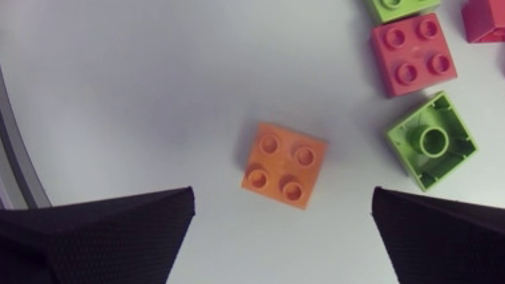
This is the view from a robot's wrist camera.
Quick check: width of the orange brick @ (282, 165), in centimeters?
3.1 cm
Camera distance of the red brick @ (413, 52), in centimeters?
12.1 cm
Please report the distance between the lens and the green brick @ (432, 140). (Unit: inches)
4.8 in
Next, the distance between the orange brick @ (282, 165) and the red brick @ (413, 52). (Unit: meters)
0.076 m
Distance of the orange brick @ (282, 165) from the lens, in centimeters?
12.9 cm
